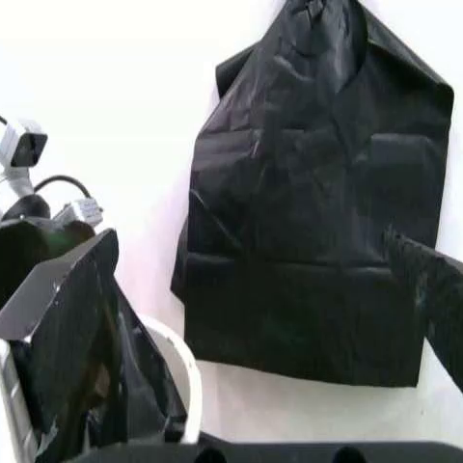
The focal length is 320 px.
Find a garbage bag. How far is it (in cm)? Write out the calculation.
Pixel: (322, 144)
Opposite edges: (191, 171), (440, 204)
Size in pixels = √((440 − 191)² + (204 − 171)²) = 251 px
Actual size ≈ 29.7 cm
Depth = focal length × actual size / size in pixels = 320 × 29.7 / 251 = 37.9 cm
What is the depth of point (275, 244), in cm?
39.2
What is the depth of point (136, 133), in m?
0.499
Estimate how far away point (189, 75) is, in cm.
45.3
